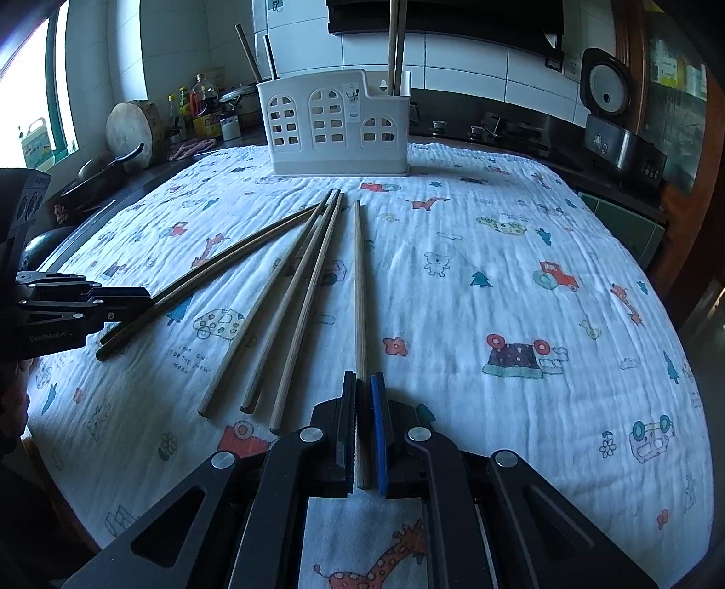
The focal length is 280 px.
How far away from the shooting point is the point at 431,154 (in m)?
0.431

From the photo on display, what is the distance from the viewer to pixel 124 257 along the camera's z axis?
0.242m

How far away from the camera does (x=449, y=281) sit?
0.183 meters

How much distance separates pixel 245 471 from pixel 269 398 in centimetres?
6.1

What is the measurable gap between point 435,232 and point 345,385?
0.164 meters

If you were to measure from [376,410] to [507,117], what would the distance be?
1.226 m

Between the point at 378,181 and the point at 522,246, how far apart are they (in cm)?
18.8

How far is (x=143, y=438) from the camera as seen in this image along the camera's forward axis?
102 mm

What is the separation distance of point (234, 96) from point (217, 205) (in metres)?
0.906

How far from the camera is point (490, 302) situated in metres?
0.168

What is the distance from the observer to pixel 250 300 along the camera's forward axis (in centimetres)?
17.6

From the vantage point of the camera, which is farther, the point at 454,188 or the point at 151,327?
the point at 454,188

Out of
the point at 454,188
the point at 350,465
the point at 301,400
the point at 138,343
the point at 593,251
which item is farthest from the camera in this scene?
the point at 454,188

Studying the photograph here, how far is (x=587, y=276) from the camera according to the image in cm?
18.8

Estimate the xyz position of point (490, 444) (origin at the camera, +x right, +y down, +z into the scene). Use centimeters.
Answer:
(5.7, 6.5, 10.3)

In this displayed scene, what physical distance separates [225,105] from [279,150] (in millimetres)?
878

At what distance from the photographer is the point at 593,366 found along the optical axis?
125 mm

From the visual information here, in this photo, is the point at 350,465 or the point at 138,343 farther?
the point at 138,343

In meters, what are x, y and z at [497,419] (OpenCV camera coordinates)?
(0.063, 0.057, 0.112)

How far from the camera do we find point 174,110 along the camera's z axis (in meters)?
0.741

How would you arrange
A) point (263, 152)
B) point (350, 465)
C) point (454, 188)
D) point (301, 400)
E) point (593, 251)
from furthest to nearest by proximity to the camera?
point (263, 152), point (454, 188), point (593, 251), point (301, 400), point (350, 465)

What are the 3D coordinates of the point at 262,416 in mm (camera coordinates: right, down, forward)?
(-47, 56, 117)

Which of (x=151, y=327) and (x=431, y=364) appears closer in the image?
(x=431, y=364)
